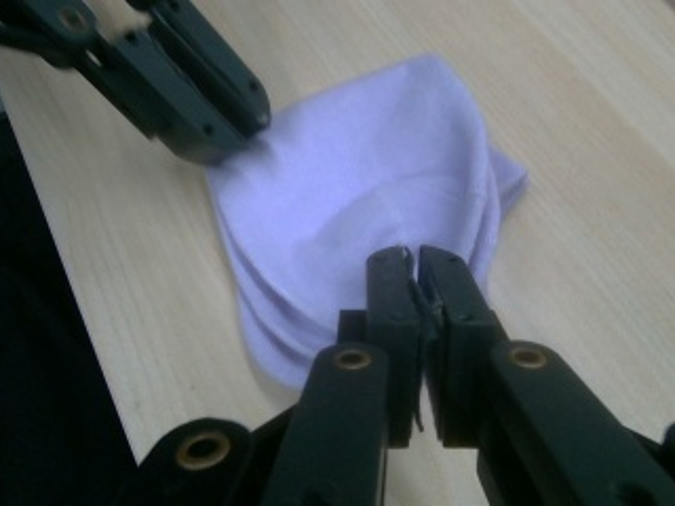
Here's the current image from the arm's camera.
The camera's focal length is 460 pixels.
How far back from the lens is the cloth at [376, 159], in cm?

Estimated at 14.5 centimeters.

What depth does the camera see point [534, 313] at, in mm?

137 millimeters or so.

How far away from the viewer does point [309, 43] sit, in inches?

It's about 7.2 inches away.

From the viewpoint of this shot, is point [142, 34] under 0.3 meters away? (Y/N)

Y

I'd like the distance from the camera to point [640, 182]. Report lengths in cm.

Somewhere near 15.0 centimeters.

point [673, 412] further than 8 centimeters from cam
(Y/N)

Y

